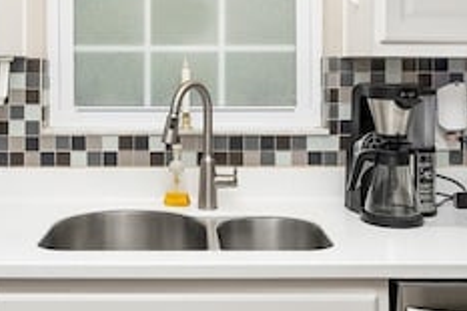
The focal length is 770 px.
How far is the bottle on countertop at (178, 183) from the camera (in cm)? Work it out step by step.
Opposite edges: (177, 152), (177, 208)
Physical size ~ 16.7 cm
Size in pixels = 208 - 152 = 56 px
Depth = focal length * physical size / size in pixels = 770 * 16.7 / 56 = 229.6 cm
